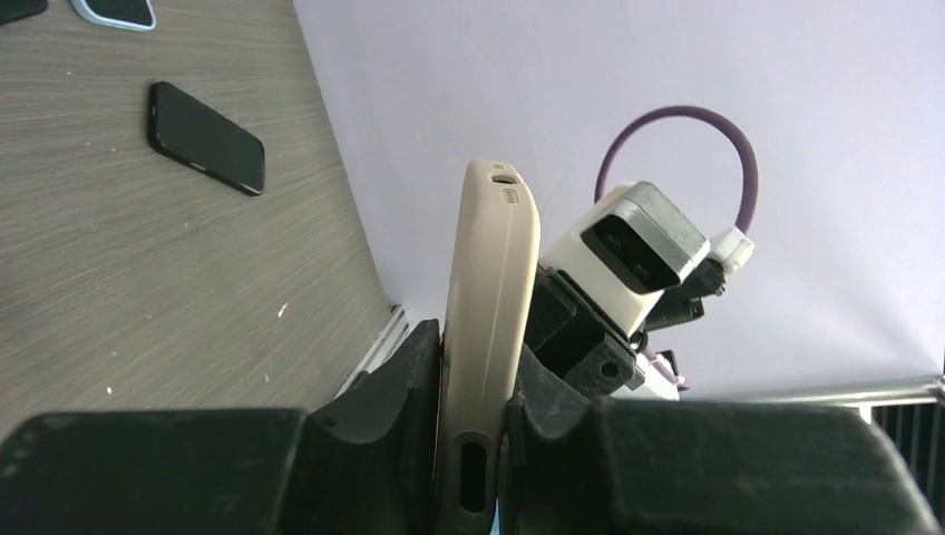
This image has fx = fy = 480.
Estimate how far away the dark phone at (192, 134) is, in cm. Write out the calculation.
Real span ≈ 14.7 cm
Endpoints: (149, 108), (263, 178)
Span in the image = √((263 − 149)² + (178 − 108)²) = 134 px
Distance from the camera = focal length × real span / span in the image = 480 × 14.7 / 134 = 52.7 cm
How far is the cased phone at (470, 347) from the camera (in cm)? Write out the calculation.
Real span ≈ 1.5 cm
Endpoints: (444, 344), (519, 354)
Span in the image = √((519 − 444)² + (354 − 344)²) = 76 px
Distance from the camera = focal length × real span / span in the image = 480 × 1.5 / 76 = 9.5 cm
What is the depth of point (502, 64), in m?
0.762
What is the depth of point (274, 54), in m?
0.683
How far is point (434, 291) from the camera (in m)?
0.930
